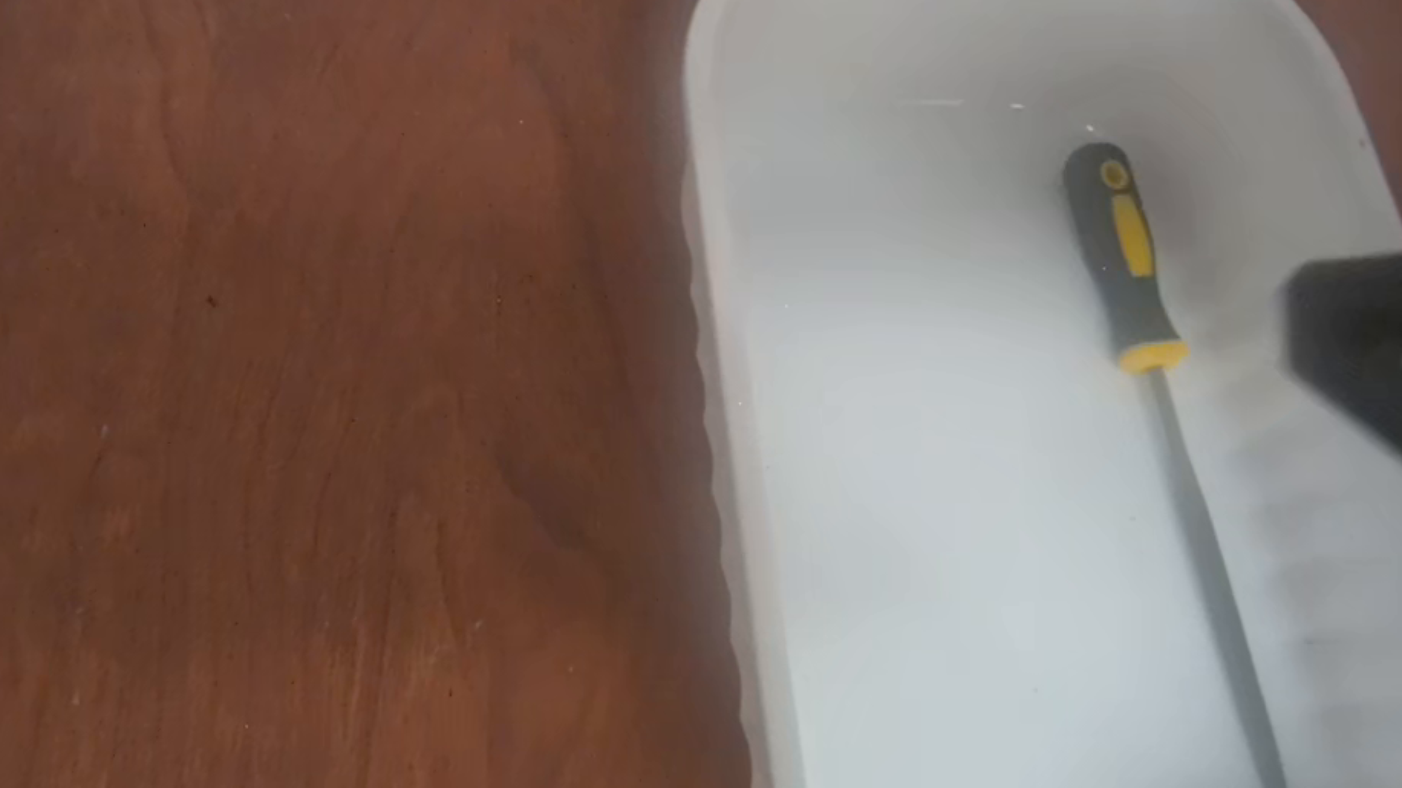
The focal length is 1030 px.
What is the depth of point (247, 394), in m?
0.240
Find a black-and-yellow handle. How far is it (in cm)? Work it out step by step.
Location: (1098, 173)
Opposite edges: (1087, 144), (1156, 371)
Span in pixels = sqrt((1156 - 1087)^2 + (371 - 144)^2) = 237 px
True span ≈ 6.3 cm
Distance from the camera = focal length * true span / span in pixels = 1030 * 6.3 / 237 = 27.4 cm
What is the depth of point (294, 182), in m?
0.260
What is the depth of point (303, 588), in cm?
22.7
